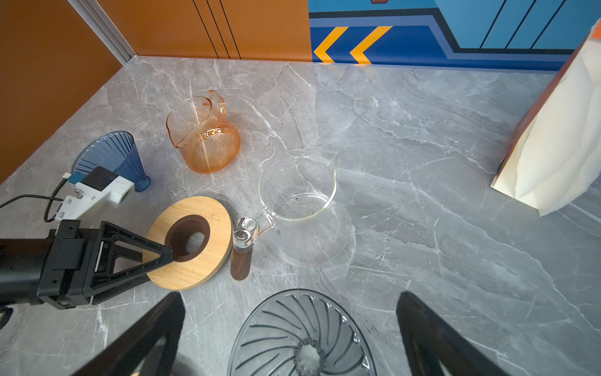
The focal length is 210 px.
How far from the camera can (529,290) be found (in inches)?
8.67

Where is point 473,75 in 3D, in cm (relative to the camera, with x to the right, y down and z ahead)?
(32.4, -17.7, 37.7)

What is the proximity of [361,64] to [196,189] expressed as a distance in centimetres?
42.8

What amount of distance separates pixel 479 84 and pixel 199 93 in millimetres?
559

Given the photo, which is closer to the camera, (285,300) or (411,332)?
(411,332)

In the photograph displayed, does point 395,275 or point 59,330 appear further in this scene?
point 59,330

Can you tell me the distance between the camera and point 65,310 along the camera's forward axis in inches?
11.60

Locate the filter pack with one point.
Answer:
(559, 146)

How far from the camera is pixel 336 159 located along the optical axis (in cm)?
33.1

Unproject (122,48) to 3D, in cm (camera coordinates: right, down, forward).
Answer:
(-53.5, -39.1, 66.3)

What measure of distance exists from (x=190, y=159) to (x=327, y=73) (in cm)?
32.3

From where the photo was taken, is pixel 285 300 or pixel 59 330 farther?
pixel 59 330

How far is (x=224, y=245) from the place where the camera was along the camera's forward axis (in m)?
0.276

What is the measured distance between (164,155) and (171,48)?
0.394 meters

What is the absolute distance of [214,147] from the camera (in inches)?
15.56

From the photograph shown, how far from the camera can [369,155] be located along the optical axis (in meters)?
0.333

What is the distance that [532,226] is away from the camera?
9.76 inches

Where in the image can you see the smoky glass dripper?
(302, 336)

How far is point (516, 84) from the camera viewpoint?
0.351 m
